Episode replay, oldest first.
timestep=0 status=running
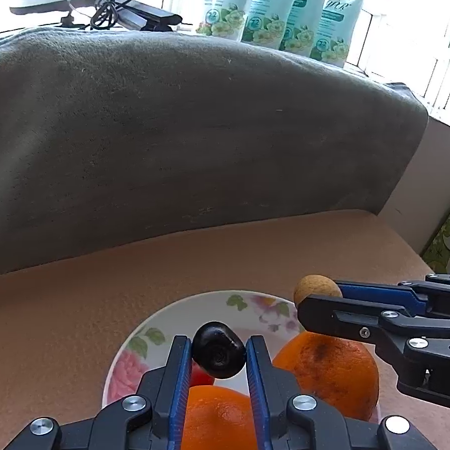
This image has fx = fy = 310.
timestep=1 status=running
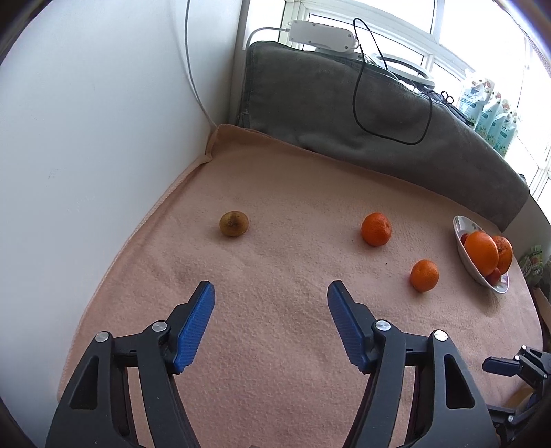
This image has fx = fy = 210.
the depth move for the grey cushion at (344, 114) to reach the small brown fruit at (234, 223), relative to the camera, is closer
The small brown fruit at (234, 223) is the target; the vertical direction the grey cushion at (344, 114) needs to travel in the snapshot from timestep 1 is down.
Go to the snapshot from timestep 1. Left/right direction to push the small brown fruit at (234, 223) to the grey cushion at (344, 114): right.
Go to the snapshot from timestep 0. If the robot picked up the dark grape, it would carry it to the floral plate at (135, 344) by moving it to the left in the frame.
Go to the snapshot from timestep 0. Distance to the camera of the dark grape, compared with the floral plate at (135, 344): closer.
